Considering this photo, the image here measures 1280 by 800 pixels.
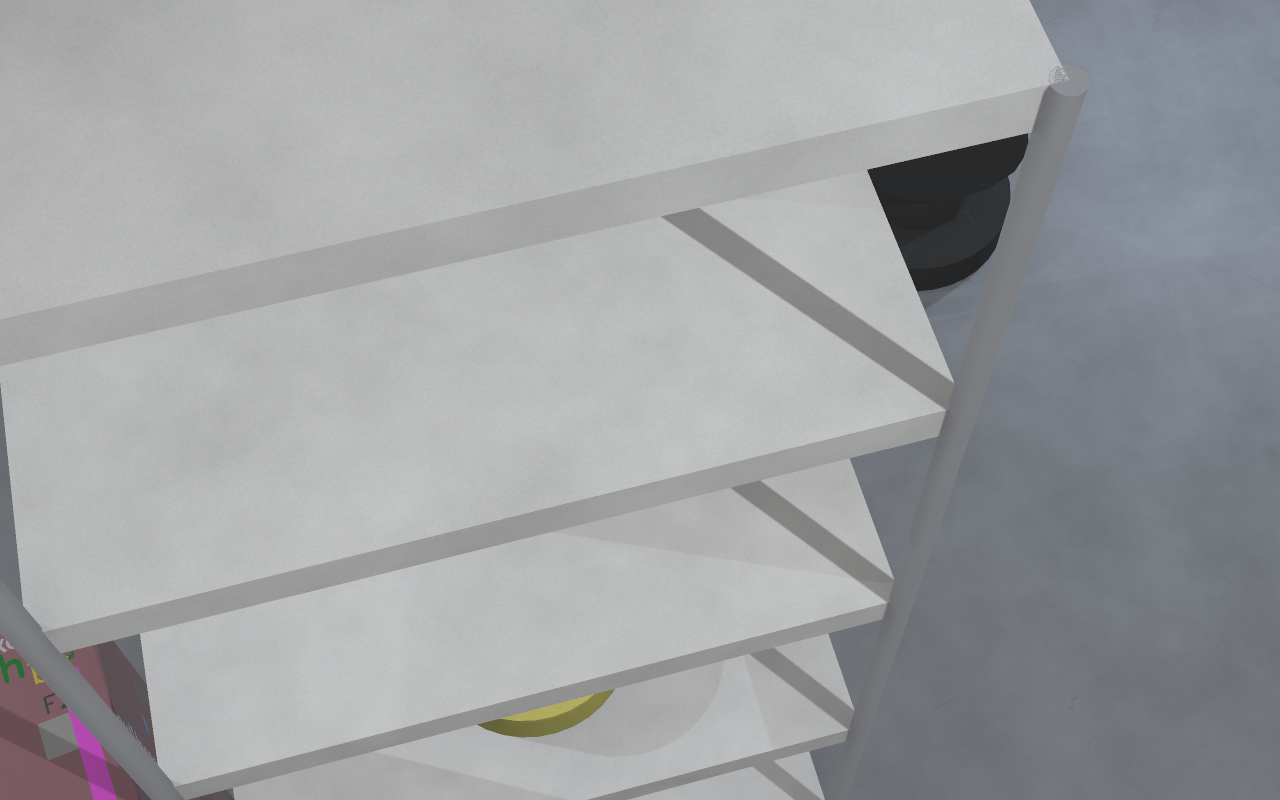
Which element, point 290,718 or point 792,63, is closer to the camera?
point 792,63

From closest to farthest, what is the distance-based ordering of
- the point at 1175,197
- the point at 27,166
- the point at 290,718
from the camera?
the point at 27,166, the point at 290,718, the point at 1175,197

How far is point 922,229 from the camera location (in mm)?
1116

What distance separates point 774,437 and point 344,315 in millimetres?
144

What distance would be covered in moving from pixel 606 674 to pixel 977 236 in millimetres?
549

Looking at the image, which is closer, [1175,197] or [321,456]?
[321,456]

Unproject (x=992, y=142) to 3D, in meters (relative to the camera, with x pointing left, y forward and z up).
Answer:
(-0.206, 1.011, 0.151)

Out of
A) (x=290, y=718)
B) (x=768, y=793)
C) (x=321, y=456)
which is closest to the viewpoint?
(x=321, y=456)

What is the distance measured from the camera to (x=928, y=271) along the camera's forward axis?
1.110m

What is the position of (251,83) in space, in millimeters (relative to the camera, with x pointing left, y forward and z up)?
(90, 402, 74)

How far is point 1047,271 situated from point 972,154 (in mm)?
153

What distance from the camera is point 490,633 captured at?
2.196ft

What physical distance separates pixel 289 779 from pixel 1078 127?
712 mm

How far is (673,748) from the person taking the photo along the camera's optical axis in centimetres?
80.8

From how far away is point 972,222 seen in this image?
3.669 ft

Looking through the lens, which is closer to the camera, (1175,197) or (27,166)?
(27,166)

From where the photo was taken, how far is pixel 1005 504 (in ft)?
3.476

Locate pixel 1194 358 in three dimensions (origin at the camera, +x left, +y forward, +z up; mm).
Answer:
(-355, 1108, 27)

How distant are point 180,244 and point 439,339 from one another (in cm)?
17.5

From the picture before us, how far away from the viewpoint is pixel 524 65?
404mm

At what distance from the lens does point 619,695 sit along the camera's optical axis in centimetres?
82.0

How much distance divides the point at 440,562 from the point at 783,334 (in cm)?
20.1

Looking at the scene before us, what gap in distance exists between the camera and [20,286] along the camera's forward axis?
1.232ft
